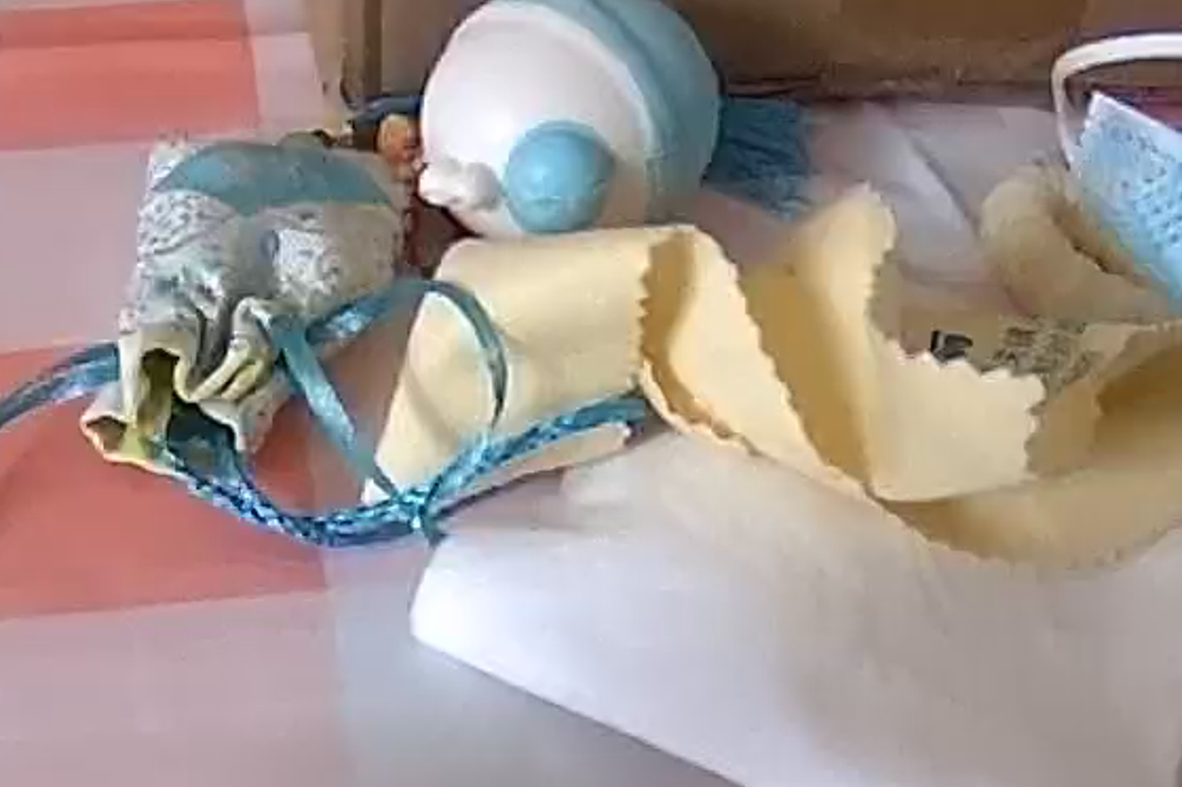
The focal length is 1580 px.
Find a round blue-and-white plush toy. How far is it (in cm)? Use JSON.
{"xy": [568, 112], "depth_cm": 23.5}
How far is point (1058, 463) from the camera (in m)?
0.200
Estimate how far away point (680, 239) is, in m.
0.184
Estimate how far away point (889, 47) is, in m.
0.291
